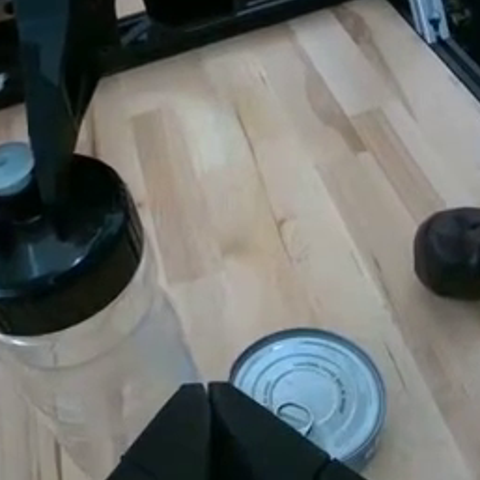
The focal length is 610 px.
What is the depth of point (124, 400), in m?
0.228
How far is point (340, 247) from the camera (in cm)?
42.0
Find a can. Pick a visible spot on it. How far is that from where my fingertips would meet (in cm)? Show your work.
Where the fingertips would meet: at (209, 404), depth ≈ 11.0 cm
Can: at (307, 374), depth ≈ 33.5 cm
Forward = object depth − fingertip depth = 33.5 − 11.0 = 22.5 cm
Right of the fingertips ≈ 7.5 cm
Down from the fingertips ≈ 2.3 cm
Distance = √(forward² + right² + down²) = √(22.5² + 7.5² + 2.3²) = 23.8 cm
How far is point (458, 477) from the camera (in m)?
0.311
